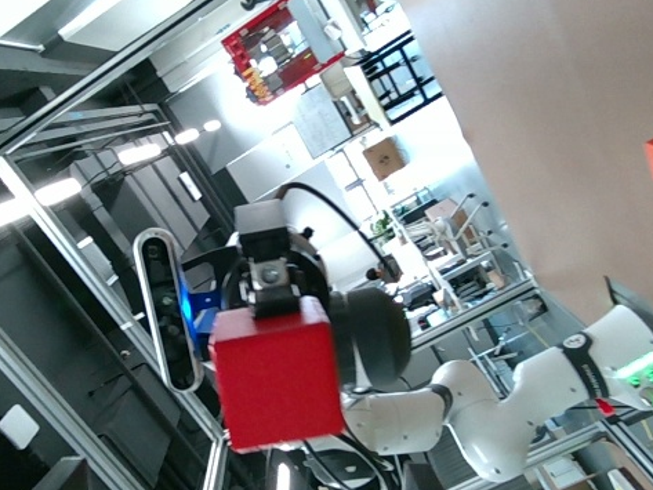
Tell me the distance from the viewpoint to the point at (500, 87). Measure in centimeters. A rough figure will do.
106 cm
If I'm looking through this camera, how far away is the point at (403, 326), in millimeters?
499 mm
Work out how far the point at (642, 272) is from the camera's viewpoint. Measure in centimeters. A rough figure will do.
88 cm
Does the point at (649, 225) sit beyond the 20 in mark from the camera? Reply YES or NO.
YES
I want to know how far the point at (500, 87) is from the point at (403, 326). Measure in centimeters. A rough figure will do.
72 cm
